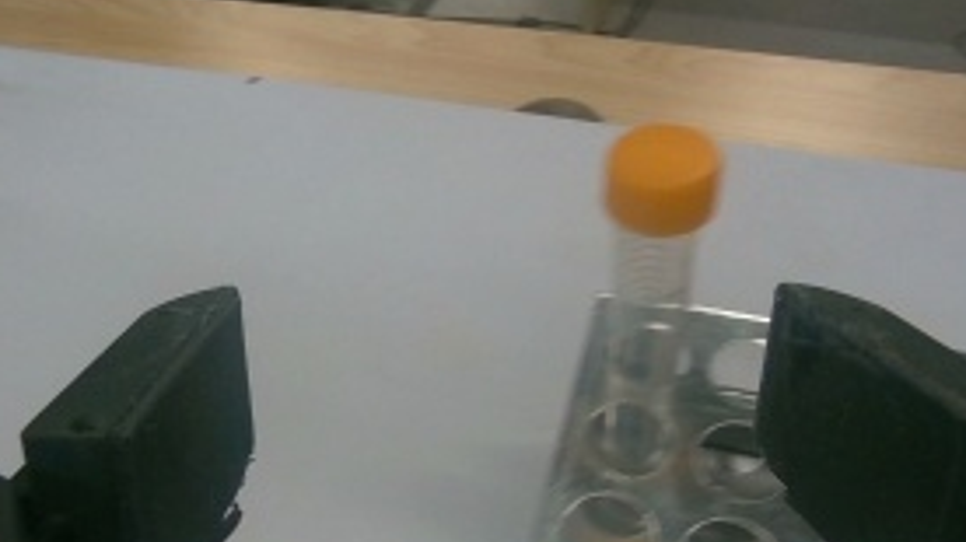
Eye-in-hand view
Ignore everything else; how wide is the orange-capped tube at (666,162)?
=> 0.018m
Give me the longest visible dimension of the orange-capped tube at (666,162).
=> 0.037m
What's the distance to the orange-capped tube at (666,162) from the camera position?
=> 0.135m
